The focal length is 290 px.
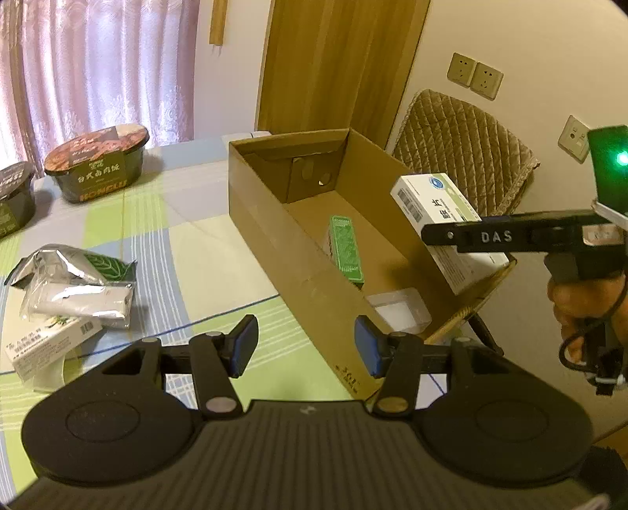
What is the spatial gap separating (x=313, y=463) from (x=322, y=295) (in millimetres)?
218

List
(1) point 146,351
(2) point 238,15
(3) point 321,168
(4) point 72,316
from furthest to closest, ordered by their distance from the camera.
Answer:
1. (2) point 238,15
2. (3) point 321,168
3. (4) point 72,316
4. (1) point 146,351

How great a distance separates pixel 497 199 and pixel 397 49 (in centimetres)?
52.1

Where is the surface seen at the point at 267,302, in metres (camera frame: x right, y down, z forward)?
(-0.050, 0.063, 0.350)

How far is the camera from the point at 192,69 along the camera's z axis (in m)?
1.125

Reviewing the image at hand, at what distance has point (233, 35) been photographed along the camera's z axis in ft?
2.196

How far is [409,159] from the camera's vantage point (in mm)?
822

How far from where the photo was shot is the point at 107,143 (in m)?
0.393

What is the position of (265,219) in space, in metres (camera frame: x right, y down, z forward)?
(-0.047, -0.033, 0.319)

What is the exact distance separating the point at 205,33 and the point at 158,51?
0.301 m

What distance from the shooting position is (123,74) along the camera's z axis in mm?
964

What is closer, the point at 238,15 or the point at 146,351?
the point at 146,351

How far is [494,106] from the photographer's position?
0.595m

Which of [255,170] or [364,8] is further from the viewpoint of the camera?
[364,8]

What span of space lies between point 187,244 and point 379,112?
0.750m

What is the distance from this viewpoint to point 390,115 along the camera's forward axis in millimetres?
883

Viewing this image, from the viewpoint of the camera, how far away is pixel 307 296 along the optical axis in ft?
0.949
